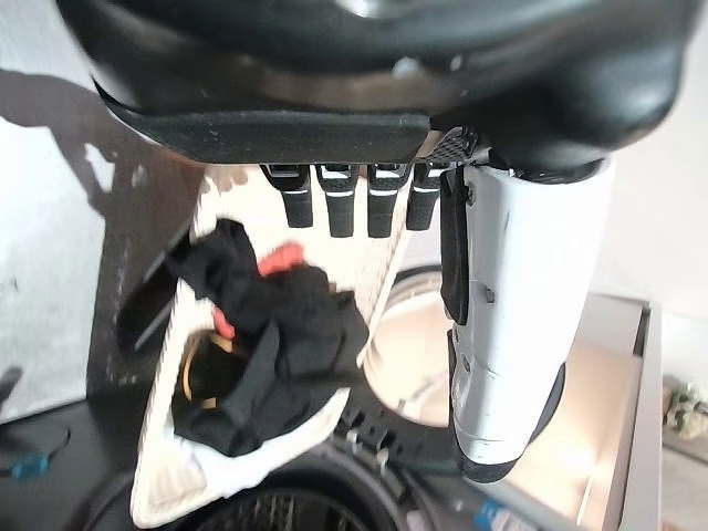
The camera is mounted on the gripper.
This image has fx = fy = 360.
What's the camera's distance to the surface at 363,405, in inches? 23.1 inches, roughly.
the surface at 241,469 or the surface at 137,378 nearer to camera Pretty sure it's the surface at 241,469.
Give me the depth of the surface at 378,354. (Unit: inches) The camera is 24.2 inches from the surface at 378,354.
